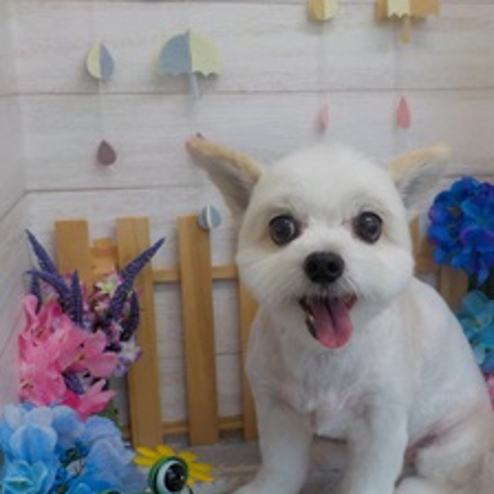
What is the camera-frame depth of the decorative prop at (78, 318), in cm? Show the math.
Edge pixels: (31, 232), (31, 404)
True size across the view: about 16.4 cm
Size in the image = 404 - 232 = 172 px
Focal length: about 760 px
Distance from the camera = focal length * true size / size in the image = 760 * 16.4 / 172 = 72.5 cm
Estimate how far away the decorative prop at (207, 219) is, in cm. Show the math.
Edge pixels: (209, 204), (209, 231)
True size across the view: about 3.1 cm
Size in the image = 231 - 204 = 27 px
Distance from the camera = focal length * true size / size in the image = 760 * 3.1 / 27 = 87.3 cm
